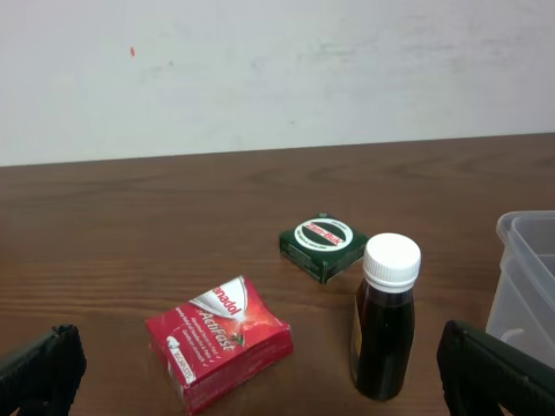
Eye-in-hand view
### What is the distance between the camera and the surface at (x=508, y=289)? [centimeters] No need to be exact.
Roughly 27 centimeters.

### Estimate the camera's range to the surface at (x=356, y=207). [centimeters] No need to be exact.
46 centimeters from the camera.

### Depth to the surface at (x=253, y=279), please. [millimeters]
Roughly 362 millimeters from the viewpoint.

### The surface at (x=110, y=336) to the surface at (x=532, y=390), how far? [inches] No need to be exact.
Estimated: 12 inches.

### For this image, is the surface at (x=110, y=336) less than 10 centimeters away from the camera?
no

